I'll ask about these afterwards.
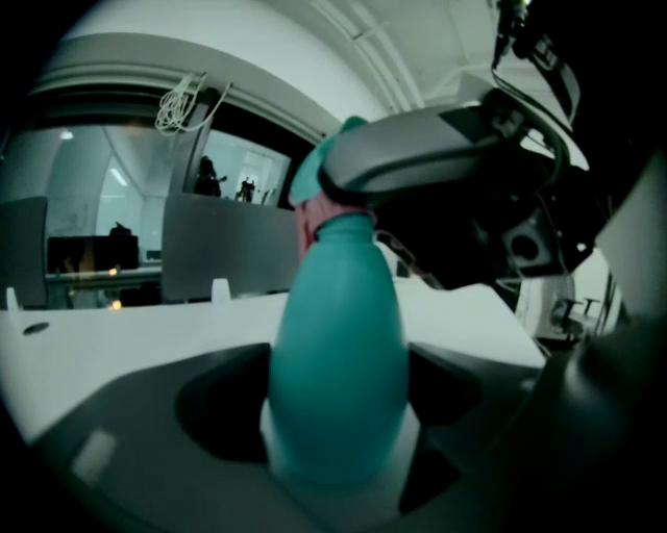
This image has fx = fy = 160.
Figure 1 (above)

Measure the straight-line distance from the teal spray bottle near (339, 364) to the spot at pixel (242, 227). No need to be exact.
Straight-line distance, the teal spray bottle near (339, 364) to the spot at pixel (242, 227): 40 cm.
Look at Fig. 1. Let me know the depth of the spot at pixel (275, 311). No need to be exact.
The distance from the camera to the spot at pixel (275, 311) comes out to 31 cm.
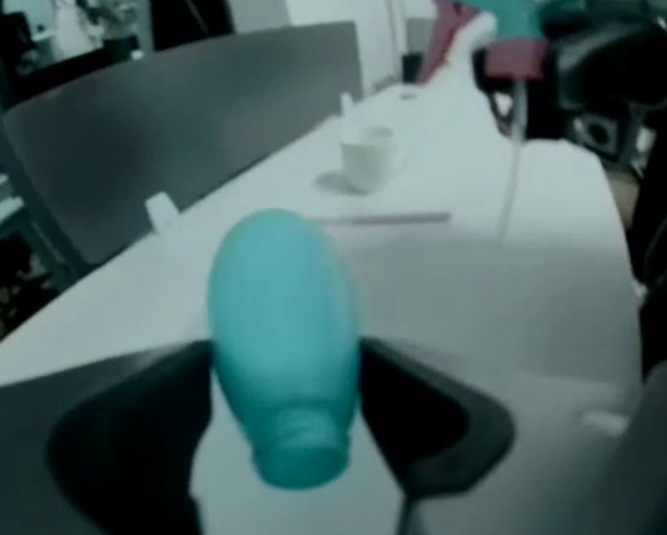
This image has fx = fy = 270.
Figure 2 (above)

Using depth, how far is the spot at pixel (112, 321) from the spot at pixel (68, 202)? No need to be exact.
Measured in 3D, the distance from the spot at pixel (112, 321) to the spot at pixel (68, 202) is 16 cm.
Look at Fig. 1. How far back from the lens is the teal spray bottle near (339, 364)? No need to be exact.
The z-distance from the camera to the teal spray bottle near (339, 364) is 5 cm.
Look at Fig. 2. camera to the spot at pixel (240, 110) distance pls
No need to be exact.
The spot at pixel (240, 110) is at a depth of 40 cm.
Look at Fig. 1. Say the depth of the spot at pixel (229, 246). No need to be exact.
The estimated depth of the spot at pixel (229, 246) from the camera is 33 cm.
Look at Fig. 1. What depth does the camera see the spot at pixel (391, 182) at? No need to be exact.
The spot at pixel (391, 182) has a depth from the camera of 5 cm.
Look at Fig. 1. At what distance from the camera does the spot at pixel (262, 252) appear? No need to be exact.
The spot at pixel (262, 252) lies at roughly 39 cm from the camera.
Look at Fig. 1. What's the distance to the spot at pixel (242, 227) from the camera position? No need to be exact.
The spot at pixel (242, 227) sits 35 cm from the camera.
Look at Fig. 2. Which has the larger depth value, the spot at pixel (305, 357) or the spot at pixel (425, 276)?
When the spot at pixel (305, 357) and the spot at pixel (425, 276) are compared by camera distance, the farther is the spot at pixel (425, 276).
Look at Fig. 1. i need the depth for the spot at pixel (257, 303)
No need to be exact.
The range from the camera to the spot at pixel (257, 303) is 35 cm.
